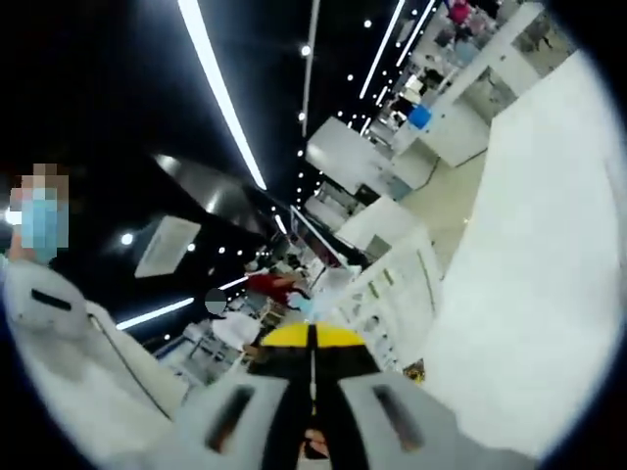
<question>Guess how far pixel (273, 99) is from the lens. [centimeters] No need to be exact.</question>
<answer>261 centimeters</answer>
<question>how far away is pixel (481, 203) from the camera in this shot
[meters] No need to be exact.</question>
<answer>0.45 meters</answer>
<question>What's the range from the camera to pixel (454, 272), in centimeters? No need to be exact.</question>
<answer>42 centimeters</answer>
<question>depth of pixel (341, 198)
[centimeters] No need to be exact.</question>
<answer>520 centimeters</answer>
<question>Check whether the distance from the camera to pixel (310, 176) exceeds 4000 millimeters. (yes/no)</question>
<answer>yes</answer>
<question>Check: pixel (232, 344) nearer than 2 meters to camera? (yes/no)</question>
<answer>yes</answer>
